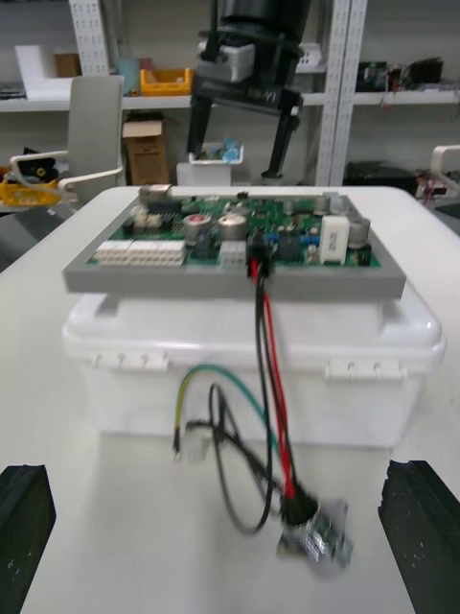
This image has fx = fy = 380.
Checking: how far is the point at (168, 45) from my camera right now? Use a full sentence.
The distance between the camera and the point at (168, 45) comes out to 2.43 metres.
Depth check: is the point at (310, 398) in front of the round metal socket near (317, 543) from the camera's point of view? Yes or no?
No.
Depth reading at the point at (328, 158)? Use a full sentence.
Seen from the camera, the point at (328, 158) lies at a depth of 2.38 metres.
